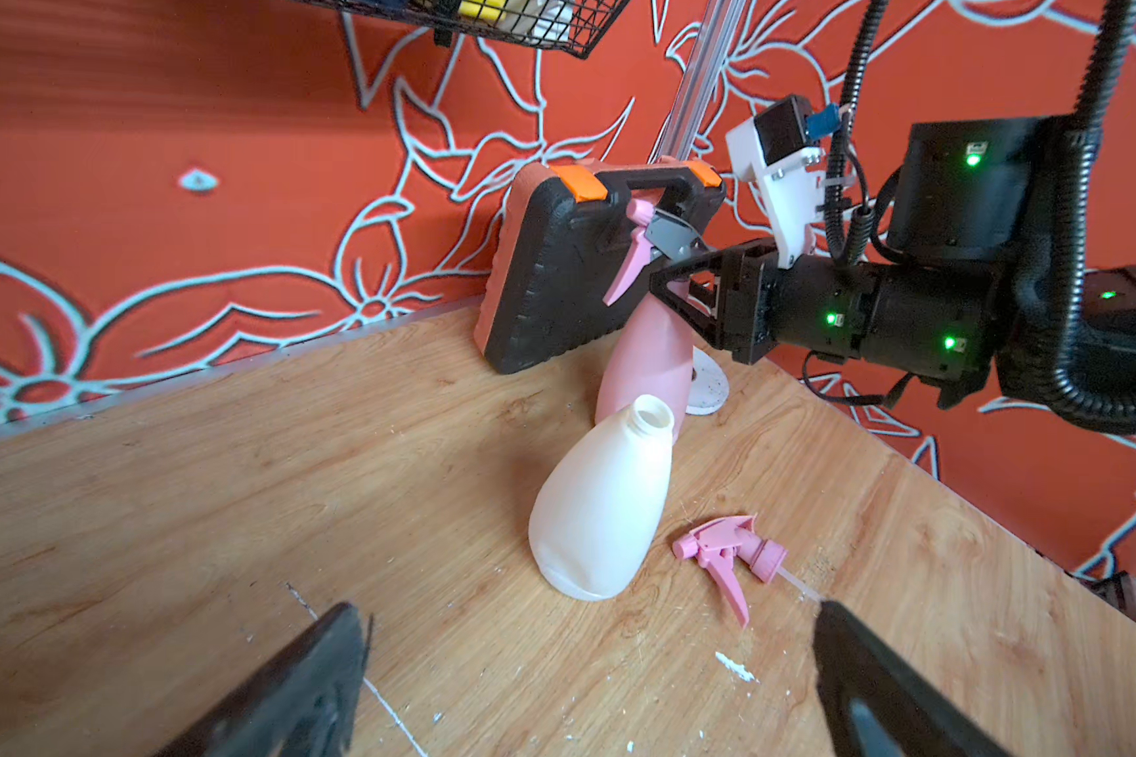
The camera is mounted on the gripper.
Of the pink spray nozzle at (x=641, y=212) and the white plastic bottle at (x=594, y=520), the white plastic bottle is less tall.
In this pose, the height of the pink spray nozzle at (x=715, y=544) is 2.7 centimeters.
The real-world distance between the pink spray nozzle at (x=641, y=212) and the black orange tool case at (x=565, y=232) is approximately 6.2 centimeters.
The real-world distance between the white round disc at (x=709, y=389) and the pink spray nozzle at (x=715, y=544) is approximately 20.0 centimeters.
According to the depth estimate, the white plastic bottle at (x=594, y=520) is 26.3 centimeters from the camera.
